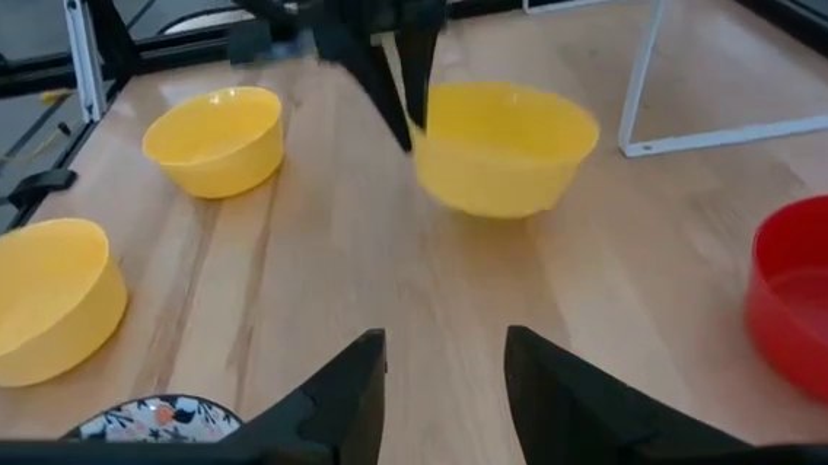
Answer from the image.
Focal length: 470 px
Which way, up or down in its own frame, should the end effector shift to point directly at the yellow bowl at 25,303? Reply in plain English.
Shift down.
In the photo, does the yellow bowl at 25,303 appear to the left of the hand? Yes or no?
yes
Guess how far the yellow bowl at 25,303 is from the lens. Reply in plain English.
Maybe 338 millimetres.
